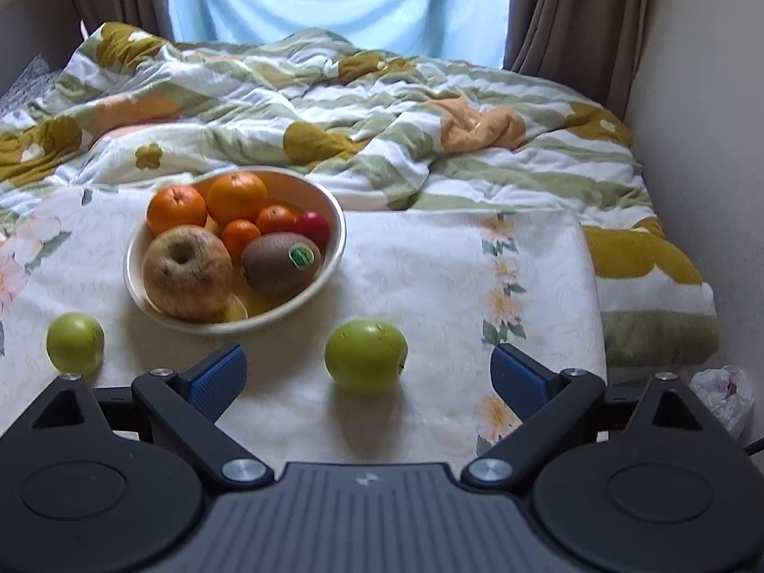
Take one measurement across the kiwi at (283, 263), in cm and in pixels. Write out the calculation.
Physical span ≈ 6.1 cm
Edge pixels: (247, 282), (317, 246)
Span in pixels = √((317 − 247)² + (282 − 246)²) = 79 px
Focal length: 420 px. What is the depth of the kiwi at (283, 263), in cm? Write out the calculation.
Depth = focal length × physical span / span in pixels = 420 × 6.1 / 79 = 32.4 cm
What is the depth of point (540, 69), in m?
1.21
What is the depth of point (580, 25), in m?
1.06
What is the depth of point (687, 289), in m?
0.43
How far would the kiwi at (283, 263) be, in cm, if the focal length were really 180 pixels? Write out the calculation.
Depth = focal length × physical span / span in pixels = 180 × 6.1 / 79 = 13.9 cm
